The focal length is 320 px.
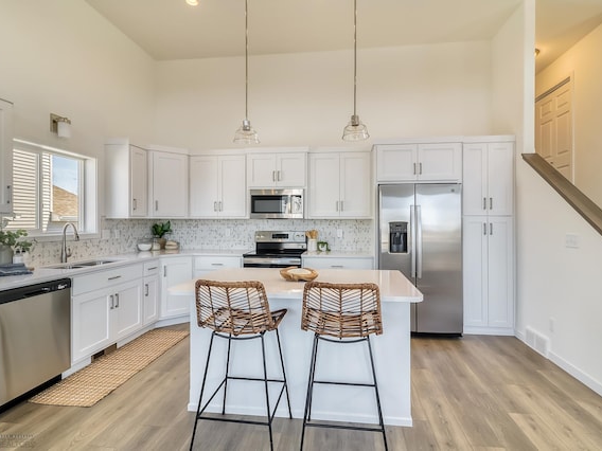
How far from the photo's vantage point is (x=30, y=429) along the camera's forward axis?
6.88 ft

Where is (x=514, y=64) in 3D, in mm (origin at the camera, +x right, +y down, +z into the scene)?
(2496, -1888, 3646)

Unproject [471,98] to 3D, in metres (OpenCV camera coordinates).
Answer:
(2.34, -1.74, 4.31)

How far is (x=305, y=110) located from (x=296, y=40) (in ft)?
2.96

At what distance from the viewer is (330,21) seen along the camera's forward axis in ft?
12.7

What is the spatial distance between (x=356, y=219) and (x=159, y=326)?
2.93 m

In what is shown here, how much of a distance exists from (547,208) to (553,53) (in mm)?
2910

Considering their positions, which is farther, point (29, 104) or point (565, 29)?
point (565, 29)

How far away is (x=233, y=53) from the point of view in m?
4.73

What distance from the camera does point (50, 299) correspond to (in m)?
2.54

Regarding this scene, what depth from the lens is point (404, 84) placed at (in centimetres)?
444

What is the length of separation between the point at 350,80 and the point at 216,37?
74.5 inches

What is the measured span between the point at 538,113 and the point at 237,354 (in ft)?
19.7

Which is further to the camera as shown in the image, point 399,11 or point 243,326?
point 399,11

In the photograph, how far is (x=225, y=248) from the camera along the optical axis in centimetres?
482

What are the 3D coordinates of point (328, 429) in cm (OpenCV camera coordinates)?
(18, 131, 205)

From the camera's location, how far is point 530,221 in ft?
10.9

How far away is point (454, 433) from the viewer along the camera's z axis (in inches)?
77.4

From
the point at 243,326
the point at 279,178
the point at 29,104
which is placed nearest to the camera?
the point at 243,326

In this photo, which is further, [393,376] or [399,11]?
[399,11]

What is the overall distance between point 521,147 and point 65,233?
4.90 meters

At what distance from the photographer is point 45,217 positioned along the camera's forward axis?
3313mm

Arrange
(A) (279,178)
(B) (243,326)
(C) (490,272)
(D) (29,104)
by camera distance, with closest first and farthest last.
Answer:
(B) (243,326) < (D) (29,104) < (C) (490,272) < (A) (279,178)
